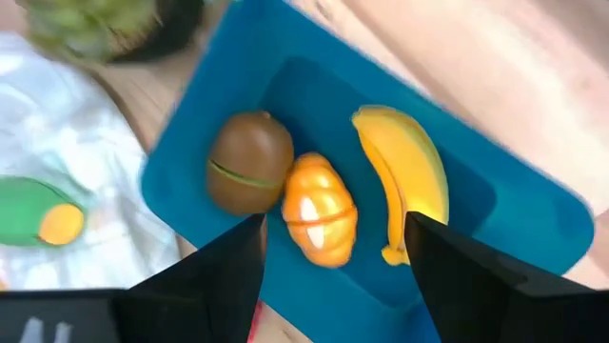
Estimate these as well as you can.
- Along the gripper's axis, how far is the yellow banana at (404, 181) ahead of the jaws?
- 5.9 centimeters
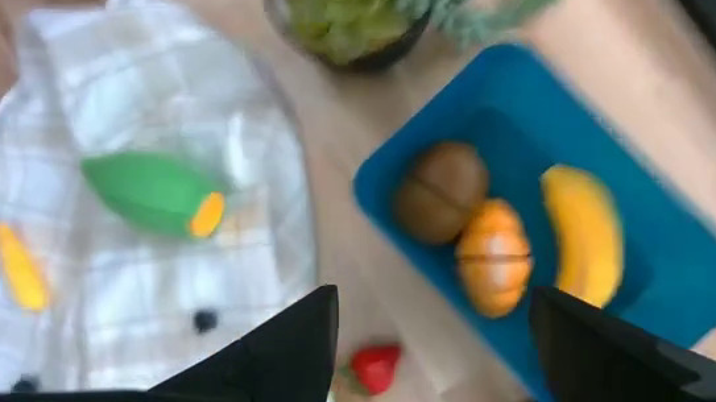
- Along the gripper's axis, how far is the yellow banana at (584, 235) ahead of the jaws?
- 14.1 centimeters
